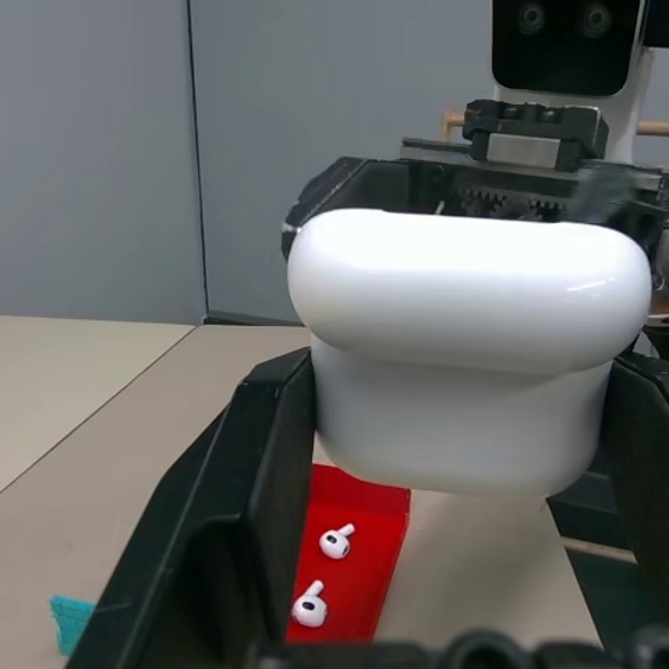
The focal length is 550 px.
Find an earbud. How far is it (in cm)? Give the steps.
Pixel: (308, 609)
Edges: (310, 586), (310, 626)
Apparent size = 626 - 586 = 40 px
Real size ≈ 2.1 cm
Depth = focal length · real size / apparent size = 550 · 2.1 / 40 = 28.9 cm
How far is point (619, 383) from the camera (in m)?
0.090
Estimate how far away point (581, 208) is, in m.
0.124
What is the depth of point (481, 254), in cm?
7.5
